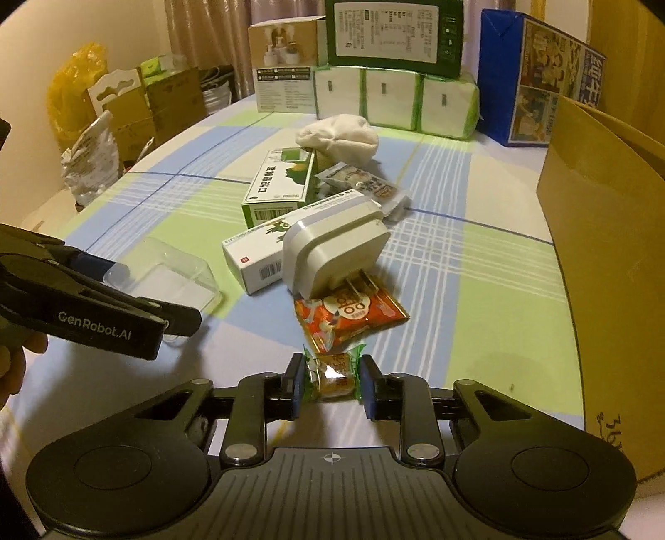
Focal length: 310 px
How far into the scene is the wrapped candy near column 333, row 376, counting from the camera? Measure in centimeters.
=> 14.2 cm
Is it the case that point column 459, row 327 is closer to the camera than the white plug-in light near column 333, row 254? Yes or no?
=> No
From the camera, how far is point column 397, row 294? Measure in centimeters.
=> 21.1 cm
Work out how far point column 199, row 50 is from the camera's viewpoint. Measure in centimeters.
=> 130.0 cm
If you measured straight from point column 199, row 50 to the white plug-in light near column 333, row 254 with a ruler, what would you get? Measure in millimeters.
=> 1929 mm
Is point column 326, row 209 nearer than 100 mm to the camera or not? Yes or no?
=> No
